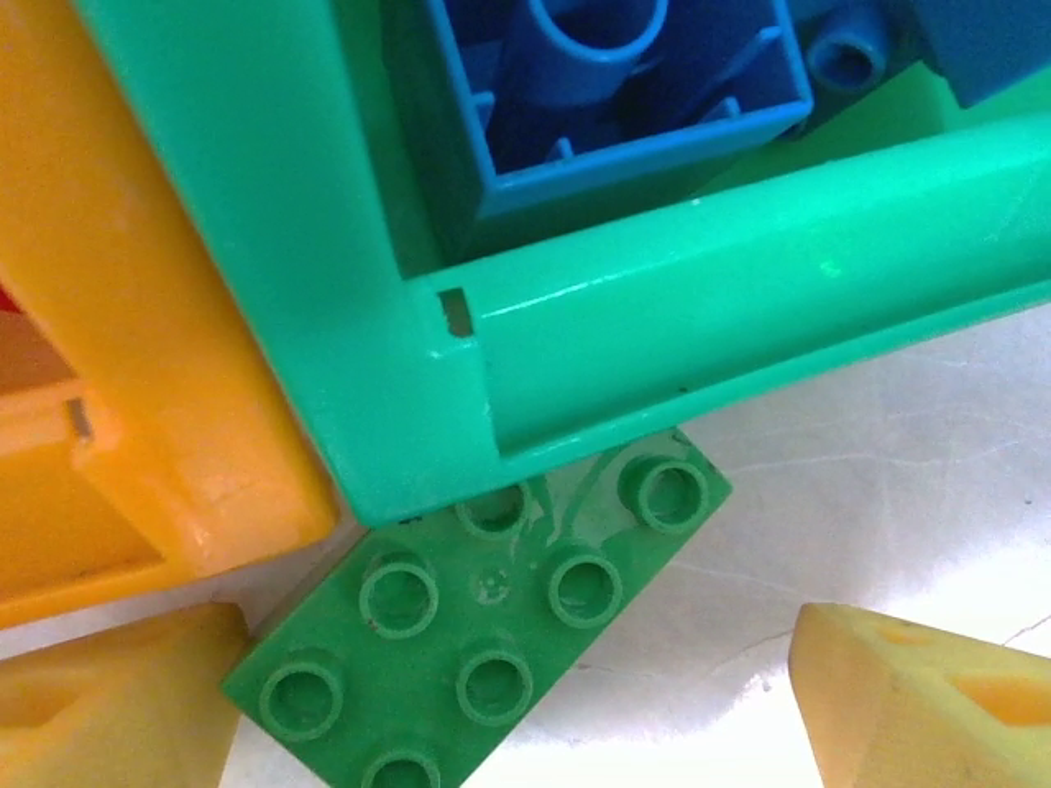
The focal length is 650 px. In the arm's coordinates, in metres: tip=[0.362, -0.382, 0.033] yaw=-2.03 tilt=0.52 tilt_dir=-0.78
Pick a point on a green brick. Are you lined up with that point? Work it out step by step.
Green brick: at (477, 632)
Where the gripper would land: (521, 640)
Offset right in the picture ≈ -0.008 m
Offset up in the picture ≈ 0.006 m
Picture right, in the arm's axes = (cos(yaw), sin(yaw)) = (cos(-2.03), sin(-2.03)) = (-0.443, -0.896)
Picture up, in the arm's axes = (-sin(yaw), cos(yaw)) = (0.896, -0.443)
Move = offset right × picture right + offset up × picture up = -0.008 × (-0.443, -0.896) + 0.006 × (0.896, -0.443) = (0.009, 0.005) m
New position = tip + move = (0.362, -0.382) + (0.009, 0.005) = (0.371, -0.377) m
Length of the move = √(0.009² + 0.005²) = 0.010 m
Lined up (within 0.02 m)? 0.010 < 0.02, so yes
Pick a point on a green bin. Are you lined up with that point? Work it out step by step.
Green bin: at (706, 263)
Where the gripper would land: (521, 640)
Offset right in the picture ≈ 0.010 m
Offset up in the picture ≈ 0.046 m
Picture right, in the arm's axes = (cos(yaw), sin(yaw)) = (cos(-2.03), sin(-2.03)) = (-0.443, -0.896)
Picture up, in the arm's axes = (-sin(yaw), cos(yaw)) = (0.896, -0.443)
Move = offset right × picture right + offset up × picture up = 0.010 × (-0.443, -0.896) + 0.046 × (0.896, -0.443) = (0.037, -0.029) m
New position = tip + move = (0.362, -0.382) + (0.037, -0.029) = (0.399, -0.411) m
Length of the move = √(0.037² + (-0.029)²) = 0.047 m
Lined up (within 0.02 m)? 0.047 ≥ 0.02, so no
